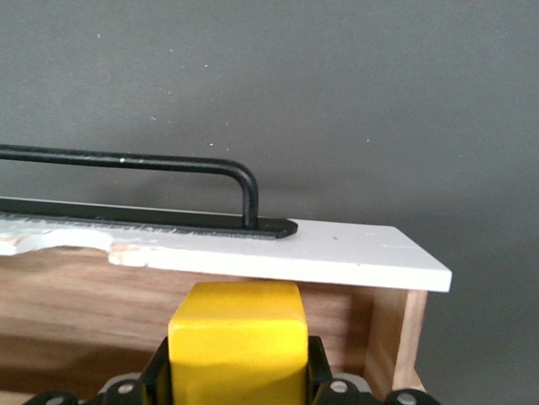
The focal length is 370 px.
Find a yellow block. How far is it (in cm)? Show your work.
Location: (238, 334)
Edge pixels: (170, 362), (306, 362)
Span in the image = 306 - 170 = 136 px
Physical span: about 4.8 cm
Distance = focal length * physical span / span in the image = 370 * 4.8 / 136 = 13.1 cm
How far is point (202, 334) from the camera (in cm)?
12.9
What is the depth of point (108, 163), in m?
0.177
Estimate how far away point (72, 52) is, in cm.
30.6
